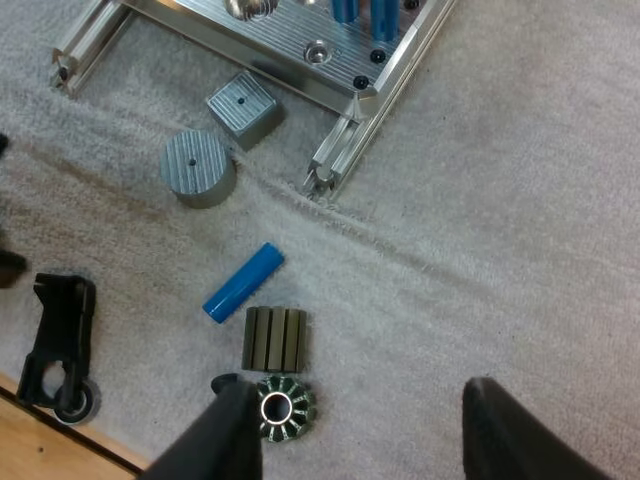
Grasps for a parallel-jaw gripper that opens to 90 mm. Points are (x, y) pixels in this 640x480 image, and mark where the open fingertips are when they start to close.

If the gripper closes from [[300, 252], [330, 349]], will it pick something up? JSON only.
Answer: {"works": false, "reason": "slips"}

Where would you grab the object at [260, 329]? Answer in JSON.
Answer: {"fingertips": [[233, 339], [322, 345]]}

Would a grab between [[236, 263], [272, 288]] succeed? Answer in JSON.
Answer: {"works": true}

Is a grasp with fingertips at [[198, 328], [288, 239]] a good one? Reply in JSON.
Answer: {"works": true}

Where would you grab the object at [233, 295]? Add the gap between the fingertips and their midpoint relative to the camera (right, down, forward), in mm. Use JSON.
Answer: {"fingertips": [[198, 316], [291, 253]], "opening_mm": 79, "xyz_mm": [-58, 25, 429]}

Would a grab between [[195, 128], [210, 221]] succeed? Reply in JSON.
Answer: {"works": true}

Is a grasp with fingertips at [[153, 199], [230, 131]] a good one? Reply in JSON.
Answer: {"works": false, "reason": "blocked"}

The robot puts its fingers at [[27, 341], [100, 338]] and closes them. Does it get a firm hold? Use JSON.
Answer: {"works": true}

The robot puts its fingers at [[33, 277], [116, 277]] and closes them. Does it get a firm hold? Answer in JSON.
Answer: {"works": false, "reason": "slips"}

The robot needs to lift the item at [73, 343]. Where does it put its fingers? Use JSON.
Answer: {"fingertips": [[23, 347], [104, 346]]}

